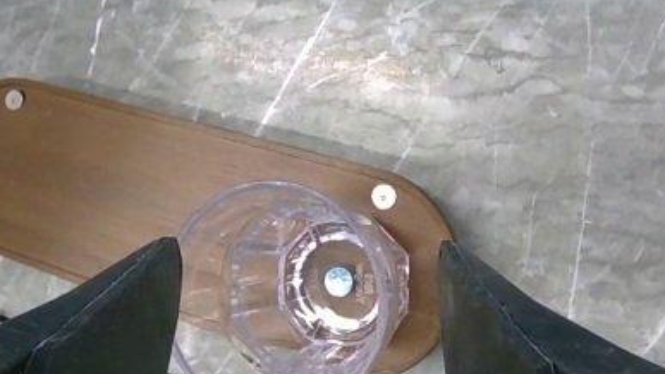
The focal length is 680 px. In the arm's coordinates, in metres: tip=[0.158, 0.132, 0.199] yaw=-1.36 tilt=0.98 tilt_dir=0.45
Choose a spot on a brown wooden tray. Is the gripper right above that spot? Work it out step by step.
Brown wooden tray: pixel (73, 177)
Where the gripper would land: (452, 233)
Offset right in the image ≈ -0.201 m
Offset up in the image ≈ 0.029 m
Image right, in the arm's axes = (cos(yaw), sin(yaw)) = (cos(-1.36), sin(-1.36)) = (0.209, -0.978)
Image up, in the arm's axes = (-sin(yaw), cos(yaw)) = (0.978, 0.209)
Move = offset right * image right + offset up * image up = -0.201 * (0.209, -0.978) + 0.029 * (0.978, 0.209) = (-0.014, 0.203) m
Target = tip + move = (0.158, 0.132) + (-0.014, 0.203) = (0.144, 0.335) m
Distance to move = sqrt((-0.014)^2 + 0.203^2) = 0.203 m
Lined up (within 0.02 m)? 0.203 >= 0.02, so no
